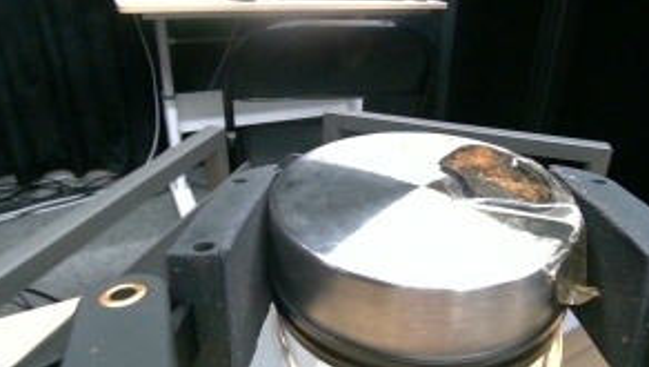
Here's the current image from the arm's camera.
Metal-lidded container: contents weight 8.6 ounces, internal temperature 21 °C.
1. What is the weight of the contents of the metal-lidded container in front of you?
The contents weigh 8.6 ounces.
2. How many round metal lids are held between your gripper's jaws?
Just one
3. So how far is the surface at (238, 72) from the shiny metal lid at (416, 241)?
36.4 in.
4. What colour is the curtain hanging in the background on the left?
The curtain is black.
5. How far is the shiny metal lid at (416, 241) from me, looking through this camera?
2.9 in.
6. Which is nearer to the camera, would you say: the surface at (238, 72) or the surface at (638, 107)?
The surface at (238, 72).
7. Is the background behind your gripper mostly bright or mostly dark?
Mostly dark
8. Are the camera and the surface at (107, 52) more than 40 in apart?
Yep.
